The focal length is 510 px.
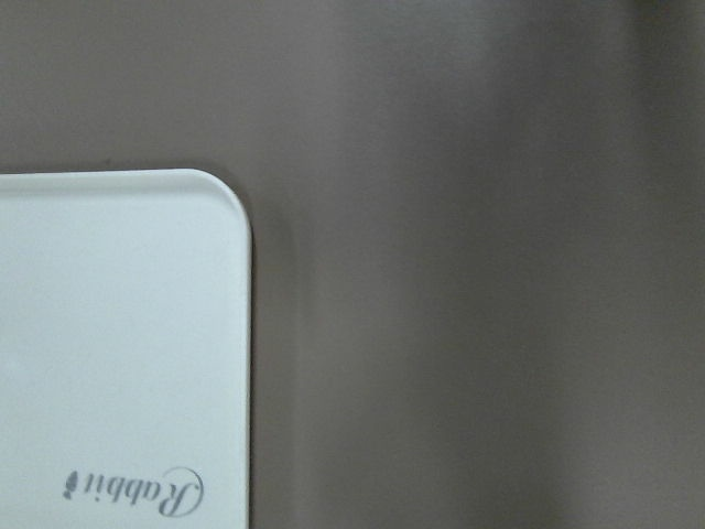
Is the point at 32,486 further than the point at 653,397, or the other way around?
the point at 32,486

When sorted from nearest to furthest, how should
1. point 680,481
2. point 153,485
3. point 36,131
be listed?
point 680,481 → point 153,485 → point 36,131

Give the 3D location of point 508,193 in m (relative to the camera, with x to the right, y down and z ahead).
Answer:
(0.072, -0.032, 0.237)

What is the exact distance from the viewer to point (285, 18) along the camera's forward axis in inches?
10.29

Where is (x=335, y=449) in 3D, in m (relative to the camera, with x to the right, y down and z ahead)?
(-0.009, 0.093, 0.253)

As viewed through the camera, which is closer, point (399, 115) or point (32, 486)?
point (399, 115)

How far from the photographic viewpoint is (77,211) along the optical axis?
0.934 ft

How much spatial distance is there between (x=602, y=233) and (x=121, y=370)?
0.834 ft

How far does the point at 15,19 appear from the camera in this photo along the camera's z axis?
0.30 metres

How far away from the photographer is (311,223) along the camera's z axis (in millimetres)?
257

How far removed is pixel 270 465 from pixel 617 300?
0.18m

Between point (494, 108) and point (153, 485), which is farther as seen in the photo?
point (153, 485)

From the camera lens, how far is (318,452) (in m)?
0.26

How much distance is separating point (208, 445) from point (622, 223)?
9.00 inches

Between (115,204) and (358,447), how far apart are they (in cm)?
18.4

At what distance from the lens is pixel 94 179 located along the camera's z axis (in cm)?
27.7

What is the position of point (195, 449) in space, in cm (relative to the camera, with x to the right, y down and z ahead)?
(-8.3, 9.8, 26.7)

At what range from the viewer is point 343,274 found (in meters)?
0.25

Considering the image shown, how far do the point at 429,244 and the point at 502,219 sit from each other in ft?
0.12

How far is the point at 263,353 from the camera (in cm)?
26.2

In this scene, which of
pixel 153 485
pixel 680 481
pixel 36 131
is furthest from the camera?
pixel 36 131

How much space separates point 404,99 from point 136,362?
0.649ft

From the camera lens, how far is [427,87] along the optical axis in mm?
245
